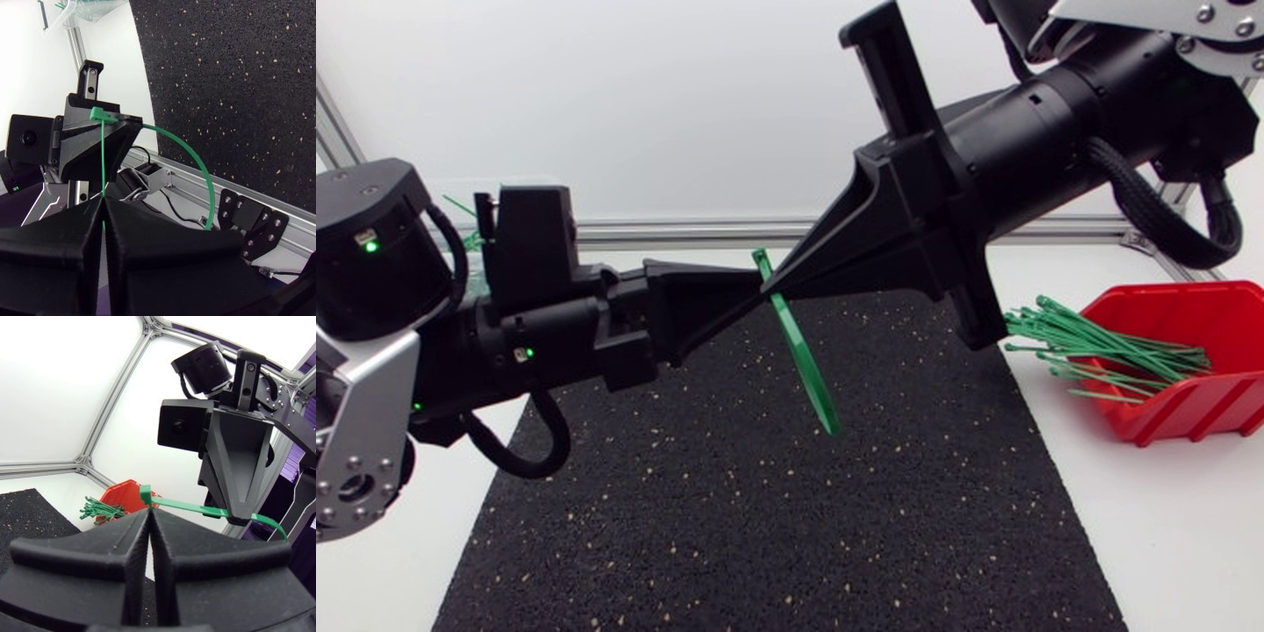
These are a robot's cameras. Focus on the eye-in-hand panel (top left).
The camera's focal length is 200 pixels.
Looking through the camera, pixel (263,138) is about 0.314 m away.
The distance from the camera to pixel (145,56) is 0.434 m.
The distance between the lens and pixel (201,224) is 0.536 m.
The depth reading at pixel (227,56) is 0.298 m.
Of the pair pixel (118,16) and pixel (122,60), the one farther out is pixel (122,60).
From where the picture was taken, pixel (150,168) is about 0.531 m away.
